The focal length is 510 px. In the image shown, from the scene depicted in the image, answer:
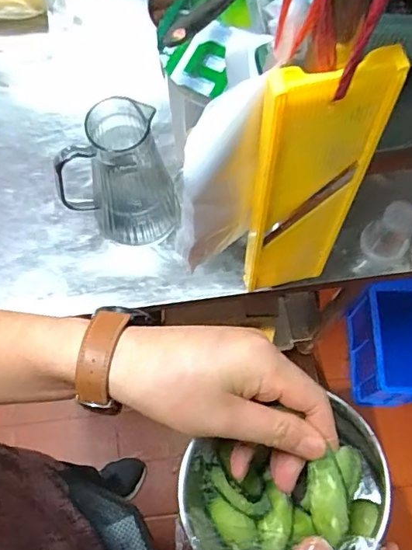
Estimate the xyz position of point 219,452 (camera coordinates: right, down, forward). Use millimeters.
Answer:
(10, 132, 372)

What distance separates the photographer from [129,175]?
0.781 meters

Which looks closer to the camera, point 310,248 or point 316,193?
point 316,193

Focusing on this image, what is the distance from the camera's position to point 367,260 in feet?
2.647

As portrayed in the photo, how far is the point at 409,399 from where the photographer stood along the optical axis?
1310 mm

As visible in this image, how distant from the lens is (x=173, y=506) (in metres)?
1.344

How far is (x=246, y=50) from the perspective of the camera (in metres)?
0.484

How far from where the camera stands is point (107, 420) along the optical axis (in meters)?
1.419

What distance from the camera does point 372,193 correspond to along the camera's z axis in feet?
2.956

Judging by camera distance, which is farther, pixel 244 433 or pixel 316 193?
pixel 316 193

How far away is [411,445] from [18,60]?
128.5 cm

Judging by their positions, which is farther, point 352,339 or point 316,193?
point 352,339

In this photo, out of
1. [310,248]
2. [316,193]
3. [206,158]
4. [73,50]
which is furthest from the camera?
[73,50]

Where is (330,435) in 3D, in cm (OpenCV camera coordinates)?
(7.7, 10.0, 31.3)

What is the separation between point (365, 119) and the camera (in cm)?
43.4

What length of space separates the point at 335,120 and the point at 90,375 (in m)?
0.283

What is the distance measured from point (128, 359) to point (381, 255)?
1.943 feet

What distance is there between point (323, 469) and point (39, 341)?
19.2 cm

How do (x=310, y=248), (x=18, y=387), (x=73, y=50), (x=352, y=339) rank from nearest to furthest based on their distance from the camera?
(x=18, y=387)
(x=310, y=248)
(x=73, y=50)
(x=352, y=339)

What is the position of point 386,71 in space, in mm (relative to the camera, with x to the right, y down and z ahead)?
(130, -146, 394)

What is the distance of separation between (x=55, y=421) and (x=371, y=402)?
862 mm

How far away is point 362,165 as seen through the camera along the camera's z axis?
48.6cm

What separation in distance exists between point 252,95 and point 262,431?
26.3 centimetres
